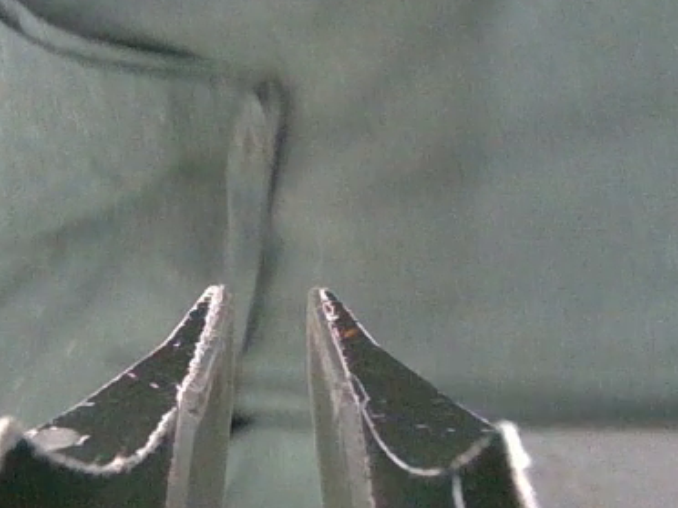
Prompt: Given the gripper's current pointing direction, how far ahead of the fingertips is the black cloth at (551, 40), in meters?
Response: 0.078 m

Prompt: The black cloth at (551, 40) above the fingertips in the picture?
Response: Yes

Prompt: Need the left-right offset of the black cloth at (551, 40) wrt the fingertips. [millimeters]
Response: Right 76 mm

